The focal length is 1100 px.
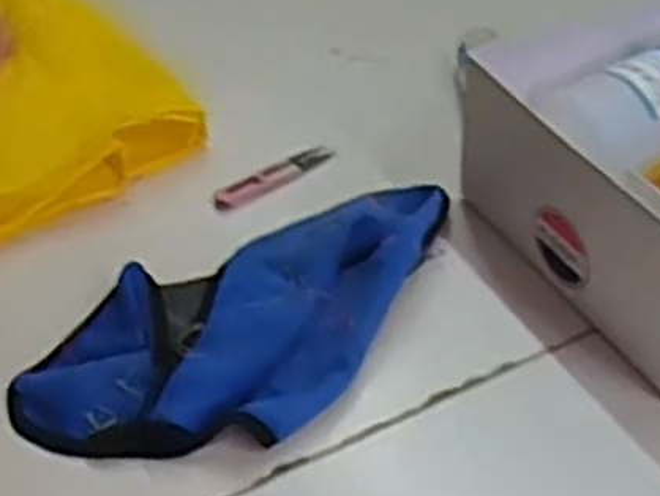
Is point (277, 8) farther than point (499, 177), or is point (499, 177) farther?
point (277, 8)

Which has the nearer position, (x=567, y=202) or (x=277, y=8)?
(x=567, y=202)

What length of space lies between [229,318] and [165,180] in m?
0.180

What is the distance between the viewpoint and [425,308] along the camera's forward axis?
28.94 inches

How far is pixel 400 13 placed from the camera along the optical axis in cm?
148.8

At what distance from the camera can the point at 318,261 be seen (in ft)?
2.380

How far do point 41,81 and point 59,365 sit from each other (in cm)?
35.2

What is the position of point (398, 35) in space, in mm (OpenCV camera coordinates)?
(91, -284, 1491)

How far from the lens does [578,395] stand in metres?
0.664

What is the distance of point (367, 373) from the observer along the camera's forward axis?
0.696m

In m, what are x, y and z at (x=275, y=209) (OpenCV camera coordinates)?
(-0.041, -0.029, 0.835)

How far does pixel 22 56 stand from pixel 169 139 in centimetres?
22.6

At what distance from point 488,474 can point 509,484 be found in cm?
1.2

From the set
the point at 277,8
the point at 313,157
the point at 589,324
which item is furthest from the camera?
the point at 277,8

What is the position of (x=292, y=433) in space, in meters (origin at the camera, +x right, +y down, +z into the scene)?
(-0.022, 0.111, 0.657)

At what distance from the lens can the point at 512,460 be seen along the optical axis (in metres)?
0.634

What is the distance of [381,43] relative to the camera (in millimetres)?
1487

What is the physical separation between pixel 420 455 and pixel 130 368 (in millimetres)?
190

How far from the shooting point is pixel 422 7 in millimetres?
1493

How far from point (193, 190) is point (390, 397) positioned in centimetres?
25.1

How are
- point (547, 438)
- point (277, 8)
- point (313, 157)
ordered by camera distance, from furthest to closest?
point (277, 8), point (313, 157), point (547, 438)

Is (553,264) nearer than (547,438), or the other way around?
(547,438)

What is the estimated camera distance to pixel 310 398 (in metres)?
0.671
